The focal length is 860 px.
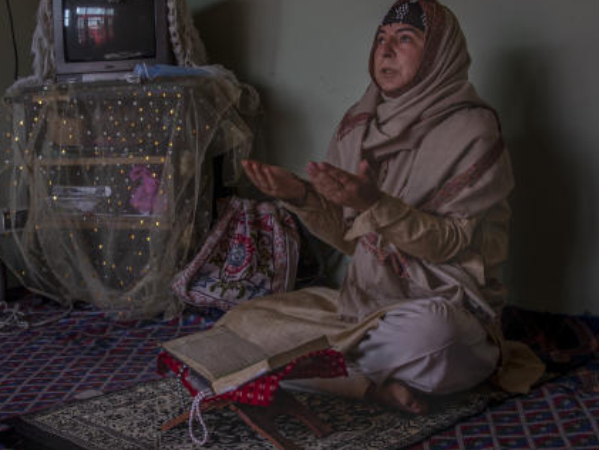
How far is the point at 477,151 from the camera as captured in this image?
2408 mm

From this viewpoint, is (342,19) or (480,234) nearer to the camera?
(480,234)

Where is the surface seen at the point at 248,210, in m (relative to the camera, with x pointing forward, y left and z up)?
(3.40, 0.21, 0.06)

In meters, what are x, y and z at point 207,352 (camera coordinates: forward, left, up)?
(2.08, 0.22, -0.30)

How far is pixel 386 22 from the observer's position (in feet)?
8.52

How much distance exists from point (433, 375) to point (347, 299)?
41 cm

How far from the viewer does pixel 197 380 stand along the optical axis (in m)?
2.11

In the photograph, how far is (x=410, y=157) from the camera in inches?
101

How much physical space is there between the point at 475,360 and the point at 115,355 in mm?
1194

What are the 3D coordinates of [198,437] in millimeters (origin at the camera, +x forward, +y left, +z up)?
(2117, 249, -516)

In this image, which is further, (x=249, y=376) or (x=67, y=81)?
(x=67, y=81)

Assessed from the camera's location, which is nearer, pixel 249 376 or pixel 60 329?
pixel 249 376

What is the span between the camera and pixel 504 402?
7.93 feet

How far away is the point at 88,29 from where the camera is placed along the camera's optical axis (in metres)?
3.47

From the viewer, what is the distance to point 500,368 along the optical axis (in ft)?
8.44

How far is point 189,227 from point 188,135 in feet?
1.11

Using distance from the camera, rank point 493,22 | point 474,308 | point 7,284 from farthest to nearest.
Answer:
point 7,284 > point 493,22 > point 474,308

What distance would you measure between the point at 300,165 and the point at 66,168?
972 mm

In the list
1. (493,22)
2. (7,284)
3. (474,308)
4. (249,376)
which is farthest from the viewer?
(7,284)

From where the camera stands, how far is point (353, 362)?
7.75 feet

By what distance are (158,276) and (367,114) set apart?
3.49 feet

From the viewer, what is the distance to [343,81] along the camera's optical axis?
3379 mm

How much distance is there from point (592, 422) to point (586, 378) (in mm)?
359
